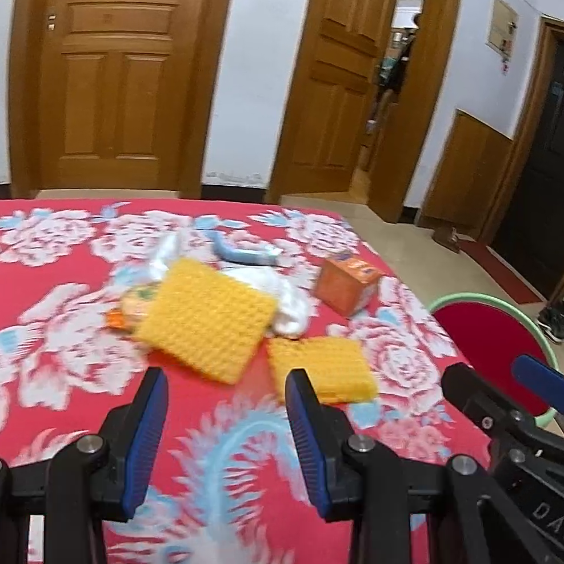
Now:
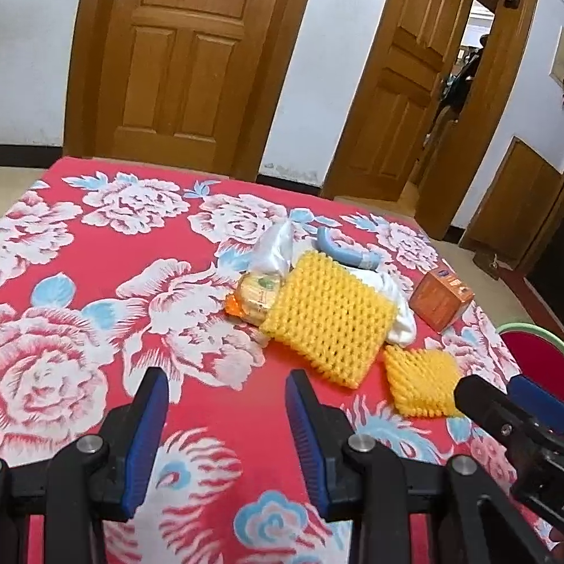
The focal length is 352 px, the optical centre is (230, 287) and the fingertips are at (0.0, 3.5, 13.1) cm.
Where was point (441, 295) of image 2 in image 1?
[341, 280]
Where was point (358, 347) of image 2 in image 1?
[230, 344]
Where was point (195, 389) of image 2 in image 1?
[79, 396]
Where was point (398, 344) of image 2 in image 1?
[284, 336]
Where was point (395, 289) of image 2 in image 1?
[277, 281]
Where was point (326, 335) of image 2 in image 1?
[196, 336]
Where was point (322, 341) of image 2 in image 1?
[192, 342]
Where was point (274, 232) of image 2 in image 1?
[161, 245]
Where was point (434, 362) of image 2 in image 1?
[330, 348]
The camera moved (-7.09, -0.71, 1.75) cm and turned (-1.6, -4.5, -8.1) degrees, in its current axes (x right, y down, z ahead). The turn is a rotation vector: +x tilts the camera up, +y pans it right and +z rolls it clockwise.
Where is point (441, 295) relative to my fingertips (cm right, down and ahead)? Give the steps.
Same point in image 1: (341, 280)
Lens distortion: too large to triangulate
Estimated depth ≈ 28.8 cm
Right of the camera ≈ 19.8 cm
Down from the camera ≈ 0.8 cm
From the fingertips = (right, down, depth) − fingertips = (19.8, 0.8, 28.8) − (0.0, 3.5, 13.1) = (19.8, -2.7, 15.7) cm
Between the fingers? no
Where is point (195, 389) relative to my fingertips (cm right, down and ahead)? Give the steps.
Same point in image 1: (79, 396)
Lens distortion: too large to triangulate
Estimated depth ≈ 19.9 cm
Right of the camera ≈ -2.1 cm
Down from the camera ≈ 6.0 cm
From the fingertips = (right, down, depth) − fingertips = (-2.1, 6.0, 19.9) − (0.0, 3.5, 13.1) = (-2.1, 2.5, 6.8) cm
Between the fingers? no
